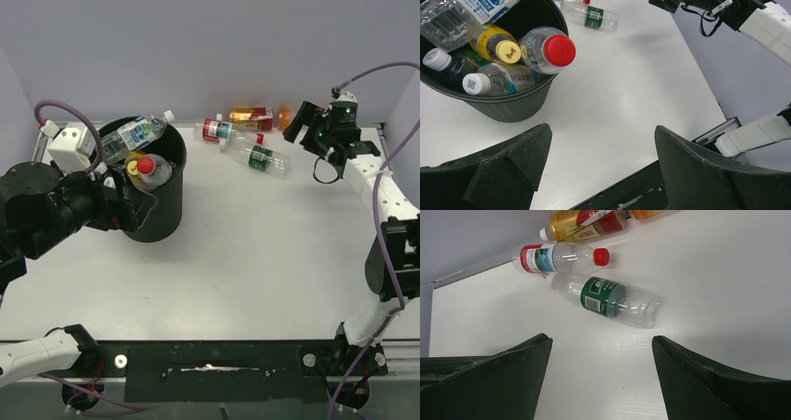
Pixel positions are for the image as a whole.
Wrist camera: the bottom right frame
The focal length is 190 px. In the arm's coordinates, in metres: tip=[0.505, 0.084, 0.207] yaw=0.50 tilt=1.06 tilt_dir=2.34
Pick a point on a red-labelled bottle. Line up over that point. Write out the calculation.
Red-labelled bottle: pixel (555, 257)
Spot straight below the gripper: (651, 338)
Offset right in the image: about -0.168 m
Offset up in the image: about 0.154 m
Image right, in the arm's axes = (cos(yaw), sin(yaw)) = (cos(0.50), sin(0.50)) = (0.878, 0.479)
Image up, in the arm's axes = (-sin(yaw), cos(yaw)) = (-0.479, 0.878)
Move = offset right * image right + offset up * image up = -0.168 * (0.878, 0.479) + 0.154 * (-0.479, 0.878) = (-0.221, 0.055) m
Target = tip + move = (0.505, 0.084) + (-0.221, 0.055) = (0.284, 0.139) m
Distance to move = sqrt((-0.221)^2 + 0.055^2) = 0.228 m
Lined up before moving (within 0.02 m)? 0.228 >= 0.02, so no
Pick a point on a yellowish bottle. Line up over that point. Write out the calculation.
Yellowish bottle: pixel (584, 222)
Spot straight below the gripper: (651, 338)
Offset right in the image: about -0.103 m
Offset up in the image: about 0.209 m
Image right, in the arm's axes = (cos(yaw), sin(yaw)) = (cos(0.50), sin(0.50)) = (0.878, 0.479)
Image up, in the arm's axes = (-sin(yaw), cos(yaw)) = (-0.479, 0.878)
Move = offset right * image right + offset up * image up = -0.103 * (0.878, 0.479) + 0.209 * (-0.479, 0.878) = (-0.191, 0.134) m
Target = tip + move = (0.505, 0.084) + (-0.191, 0.134) = (0.314, 0.218) m
Distance to move = sqrt((-0.191)^2 + 0.134^2) = 0.233 m
Lined up before moving (within 0.02 m)? 0.233 >= 0.02, so no
